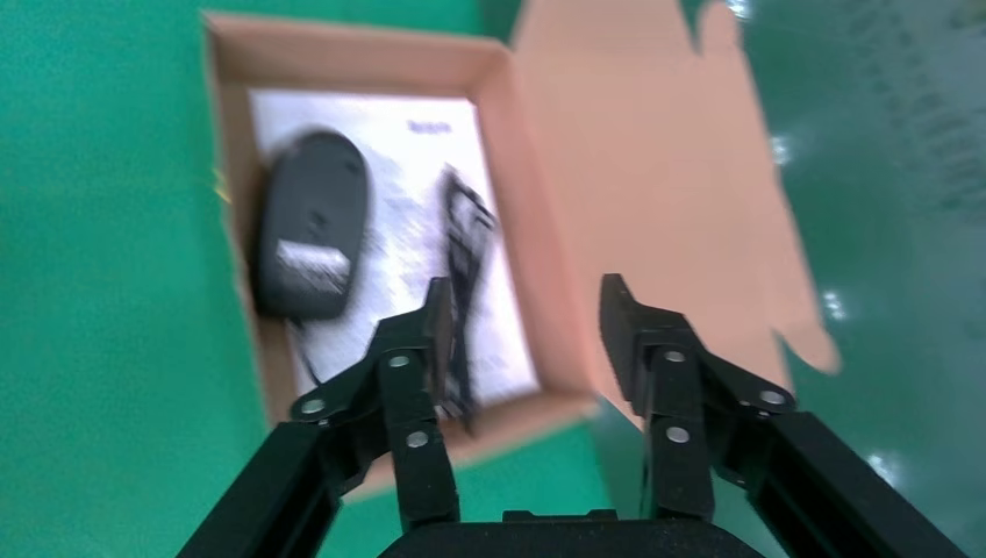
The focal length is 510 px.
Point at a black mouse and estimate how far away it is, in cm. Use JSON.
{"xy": [313, 221], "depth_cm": 27.9}
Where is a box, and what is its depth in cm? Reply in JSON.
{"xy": [638, 191], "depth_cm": 37.0}
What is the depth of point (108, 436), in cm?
23.5
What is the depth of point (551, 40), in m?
0.363
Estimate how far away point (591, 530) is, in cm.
7.0
